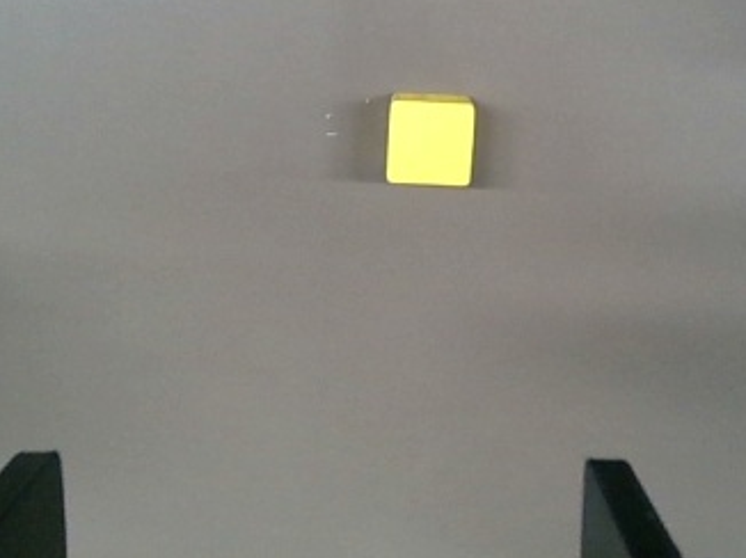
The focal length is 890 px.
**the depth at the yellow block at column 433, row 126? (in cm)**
52 centimetres

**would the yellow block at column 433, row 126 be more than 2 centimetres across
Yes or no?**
yes

